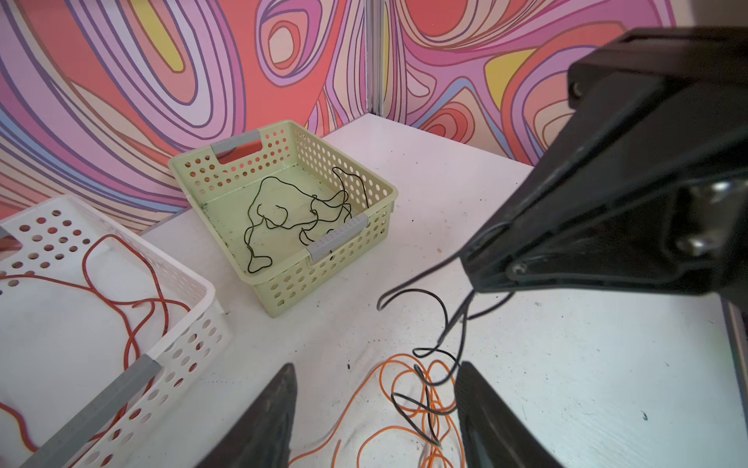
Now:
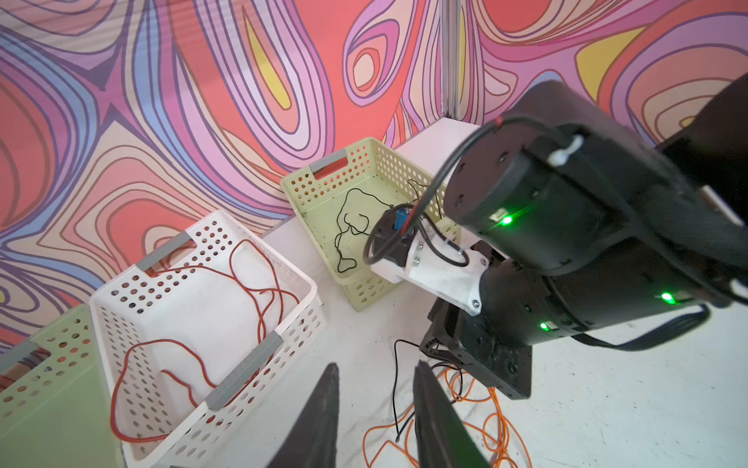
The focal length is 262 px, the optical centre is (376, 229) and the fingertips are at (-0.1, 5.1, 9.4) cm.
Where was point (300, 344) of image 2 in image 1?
[191, 368]
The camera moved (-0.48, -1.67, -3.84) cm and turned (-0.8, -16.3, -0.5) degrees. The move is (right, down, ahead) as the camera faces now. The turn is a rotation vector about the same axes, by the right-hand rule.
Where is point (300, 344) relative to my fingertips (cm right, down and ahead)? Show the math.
Same point in image 1: (191, 368)
Lens distortion: small
With the camera's turn undone = (191, 368) rotated by (0.8, 16.3, 0.5) degrees = (286, 344)
Shift in x = 286 − 300 = -14 px
Pixels from centre = 286 − 376 = -90 px
Depth = (focal length × move right − pixels from centre × move ahead) / shift = (262 × (-0.48) − (-90) × (-3.84)) / (-14) = (-125.76 − 345.6) / (-14) = -471.36 / (-14) = 33.7 cm
Right of the camera ≈ -9.9 cm
Down from the camera ≈ 13.9 cm
From the fingertips = (right, down, depth) − fingertips = (-9.9, 13.9, 33.7) − (-0.1, 5.1, 9.4) = (-9.8, 8.8, 24.3) cm
Is that point where the fingertips would close? no
